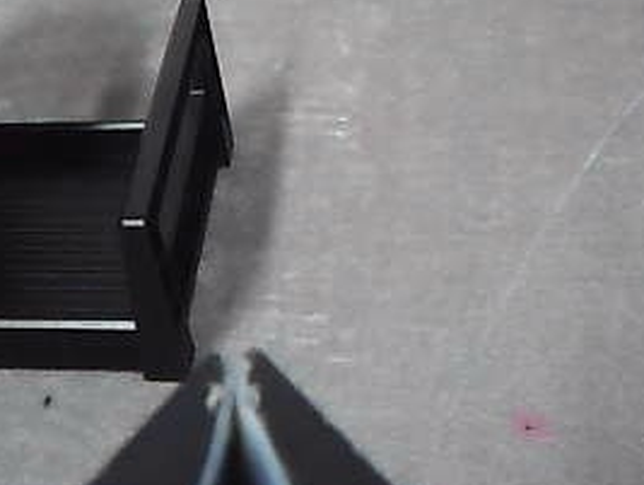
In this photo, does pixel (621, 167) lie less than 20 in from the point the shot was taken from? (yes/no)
yes
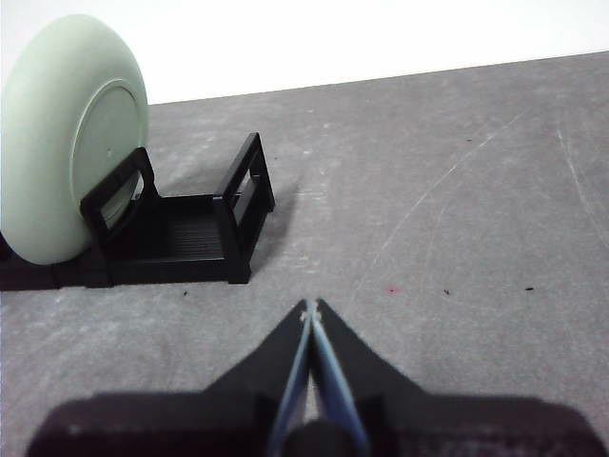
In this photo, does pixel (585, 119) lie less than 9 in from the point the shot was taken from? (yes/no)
no
